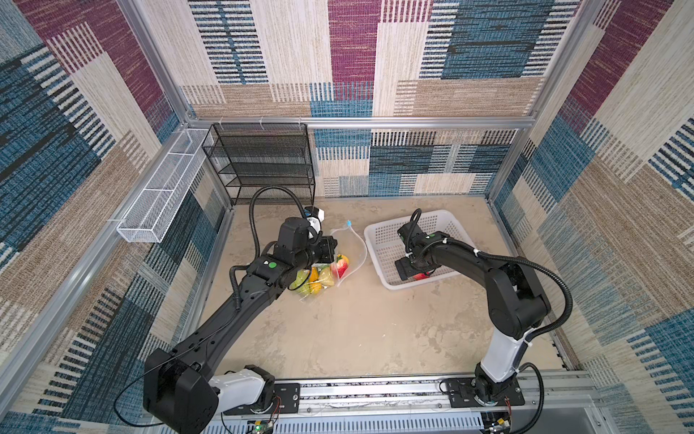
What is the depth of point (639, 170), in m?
0.62
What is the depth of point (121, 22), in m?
0.69
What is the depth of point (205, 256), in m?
1.07
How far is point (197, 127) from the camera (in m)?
0.94
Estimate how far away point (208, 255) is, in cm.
109.8
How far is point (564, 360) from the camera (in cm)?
84.2
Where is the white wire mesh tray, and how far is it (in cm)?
(149, 218), 71.8 cm
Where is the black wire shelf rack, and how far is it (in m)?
(242, 156), 1.084 m
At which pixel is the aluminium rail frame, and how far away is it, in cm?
(567, 403), 73.9 cm
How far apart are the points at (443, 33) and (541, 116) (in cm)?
45.9
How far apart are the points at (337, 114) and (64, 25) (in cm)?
66.8
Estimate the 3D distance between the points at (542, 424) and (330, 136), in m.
1.07
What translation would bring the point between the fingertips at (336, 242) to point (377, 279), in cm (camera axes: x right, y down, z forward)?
12.6, 12.4, 8.5
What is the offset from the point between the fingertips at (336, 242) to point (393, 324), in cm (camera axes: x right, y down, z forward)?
17.9, 26.9, 9.1
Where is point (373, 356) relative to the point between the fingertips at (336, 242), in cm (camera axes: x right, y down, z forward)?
11.1, 34.4, 3.6
